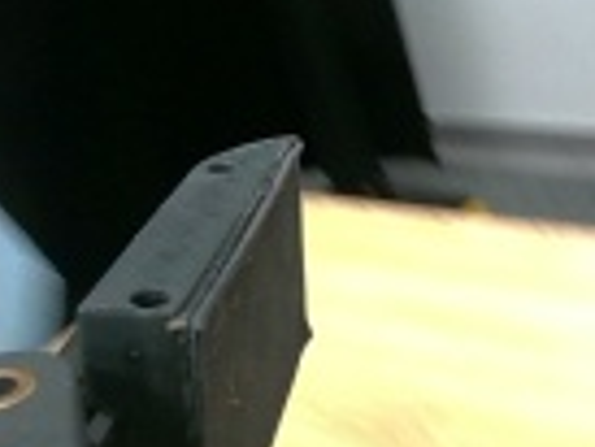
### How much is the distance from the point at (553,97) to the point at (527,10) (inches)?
Approx. 7.5 inches

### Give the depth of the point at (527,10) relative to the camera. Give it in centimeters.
Approx. 175.8 centimeters

